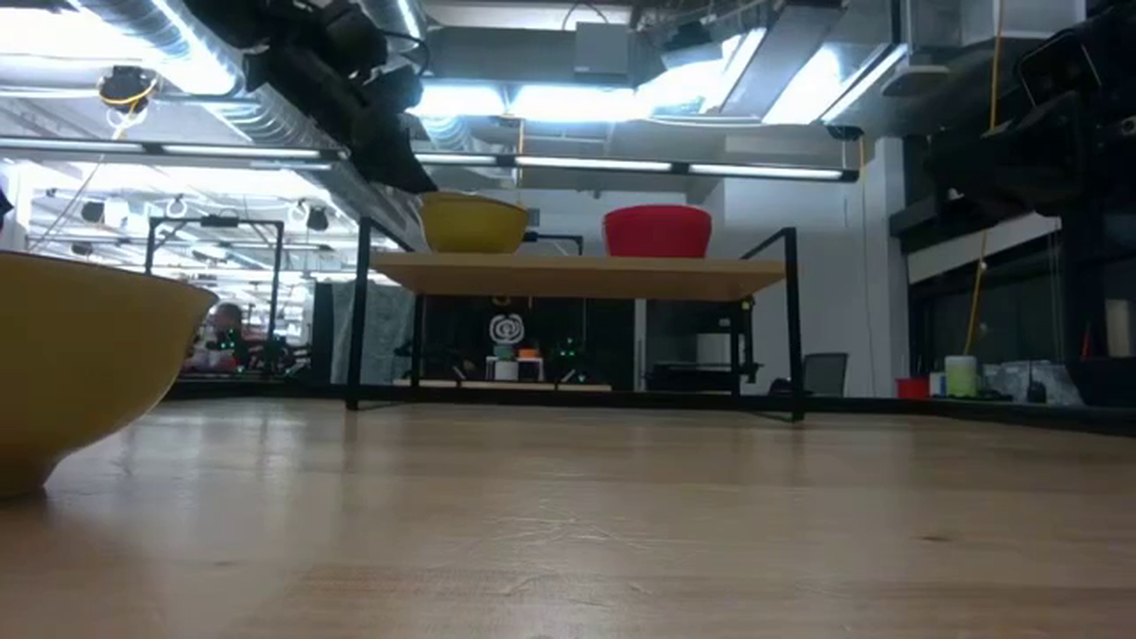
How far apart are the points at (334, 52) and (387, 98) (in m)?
0.13
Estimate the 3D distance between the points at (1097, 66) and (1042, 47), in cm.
3.9
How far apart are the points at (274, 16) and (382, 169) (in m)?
0.16
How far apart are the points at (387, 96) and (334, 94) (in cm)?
8.4
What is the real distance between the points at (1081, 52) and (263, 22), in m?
0.64
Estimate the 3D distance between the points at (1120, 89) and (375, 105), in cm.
54.0
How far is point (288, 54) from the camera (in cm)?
56.9
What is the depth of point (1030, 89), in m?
0.38
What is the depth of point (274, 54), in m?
0.57
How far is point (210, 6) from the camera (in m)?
0.53
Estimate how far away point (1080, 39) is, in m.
0.34
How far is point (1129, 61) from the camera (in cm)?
33.1
